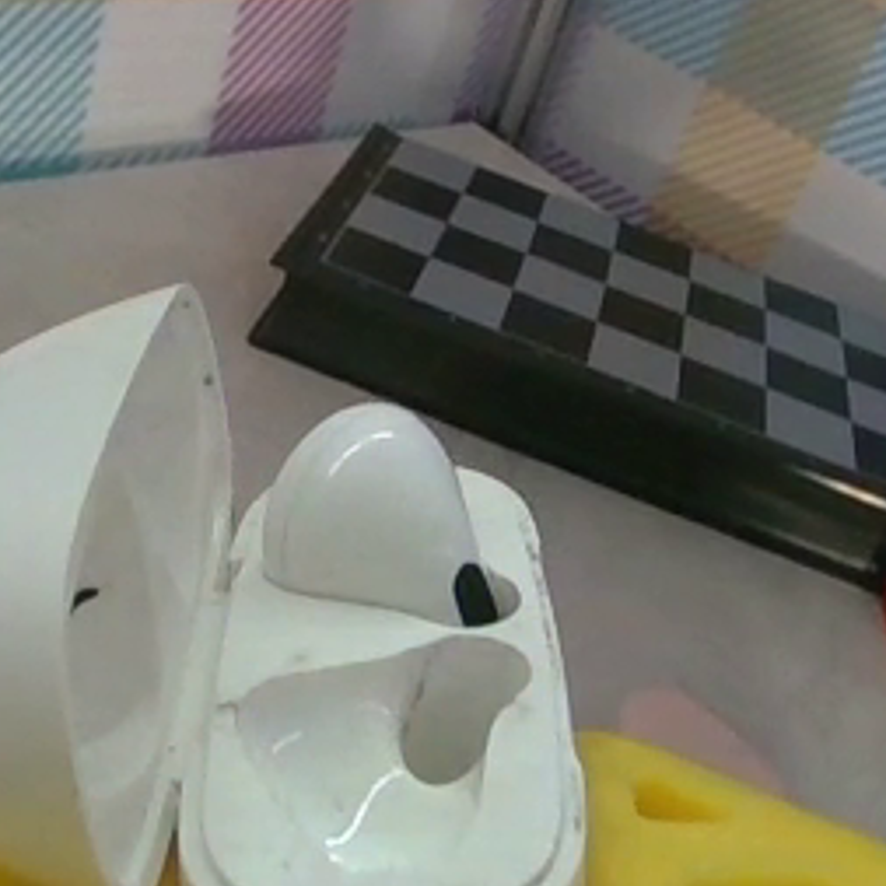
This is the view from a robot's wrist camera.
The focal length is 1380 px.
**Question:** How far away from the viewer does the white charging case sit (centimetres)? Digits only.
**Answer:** 6

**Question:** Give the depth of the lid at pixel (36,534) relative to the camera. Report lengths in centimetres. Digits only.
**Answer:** 6

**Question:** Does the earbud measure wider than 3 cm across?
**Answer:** Nope

